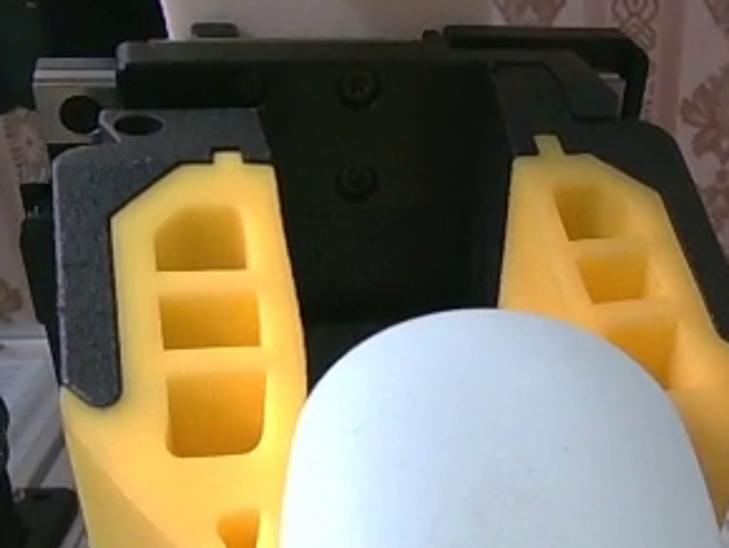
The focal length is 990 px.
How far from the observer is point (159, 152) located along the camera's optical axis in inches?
5.16

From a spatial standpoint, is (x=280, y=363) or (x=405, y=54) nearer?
(x=280, y=363)

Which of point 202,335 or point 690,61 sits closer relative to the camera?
point 202,335

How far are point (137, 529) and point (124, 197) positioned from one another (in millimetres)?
41

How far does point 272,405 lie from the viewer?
0.11m

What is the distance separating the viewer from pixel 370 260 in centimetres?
16.7

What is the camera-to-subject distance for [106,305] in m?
0.11

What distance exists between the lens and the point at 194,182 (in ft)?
0.41

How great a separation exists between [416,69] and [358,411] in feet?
0.25

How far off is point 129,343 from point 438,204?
7.0 centimetres

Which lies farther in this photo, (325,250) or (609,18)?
(609,18)

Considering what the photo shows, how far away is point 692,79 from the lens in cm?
67.7

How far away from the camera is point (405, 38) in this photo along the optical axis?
172 millimetres

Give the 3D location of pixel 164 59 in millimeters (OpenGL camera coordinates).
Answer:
(-27, 30, -149)

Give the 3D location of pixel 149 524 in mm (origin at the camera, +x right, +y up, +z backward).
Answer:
(-21, -25, -99)

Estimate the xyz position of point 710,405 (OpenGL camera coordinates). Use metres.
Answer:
(0.041, -0.016, -0.112)

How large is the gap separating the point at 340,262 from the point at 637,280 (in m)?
0.06

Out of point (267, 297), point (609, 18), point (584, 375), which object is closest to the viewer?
point (584, 375)

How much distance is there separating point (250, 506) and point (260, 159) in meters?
0.05

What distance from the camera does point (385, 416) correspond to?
0.09m

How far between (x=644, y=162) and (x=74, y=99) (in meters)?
0.08

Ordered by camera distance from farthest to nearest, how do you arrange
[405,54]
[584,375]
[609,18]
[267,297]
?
1. [609,18]
2. [405,54]
3. [267,297]
4. [584,375]

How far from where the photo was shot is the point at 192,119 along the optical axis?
0.459ft
